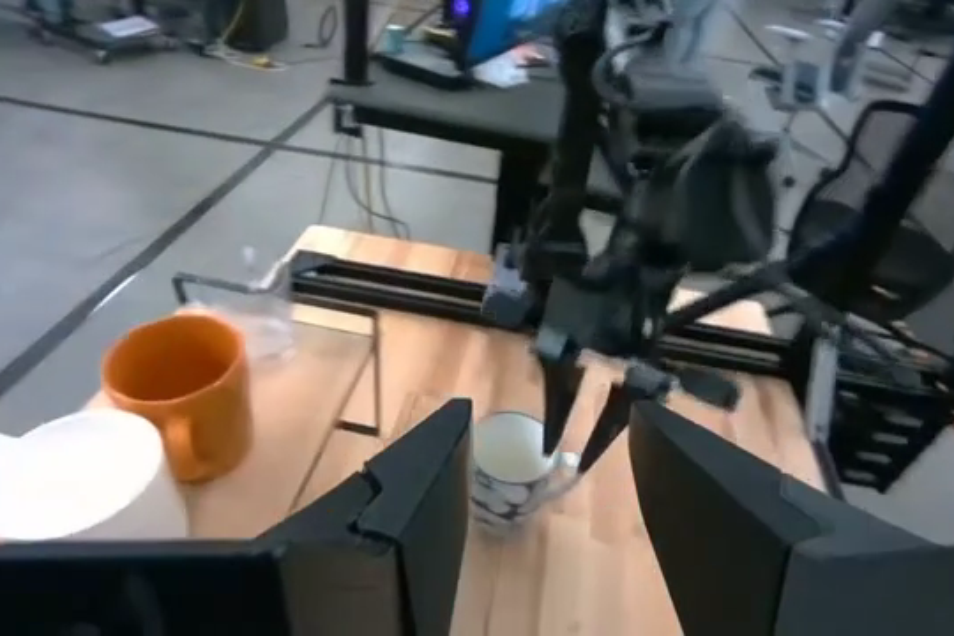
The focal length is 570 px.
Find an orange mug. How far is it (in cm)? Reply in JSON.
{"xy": [175, 370], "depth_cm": 42.4}
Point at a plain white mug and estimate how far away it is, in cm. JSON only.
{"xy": [78, 484], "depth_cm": 30.5}
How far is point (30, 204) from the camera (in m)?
2.382
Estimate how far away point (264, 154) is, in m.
2.959
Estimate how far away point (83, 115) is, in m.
3.051
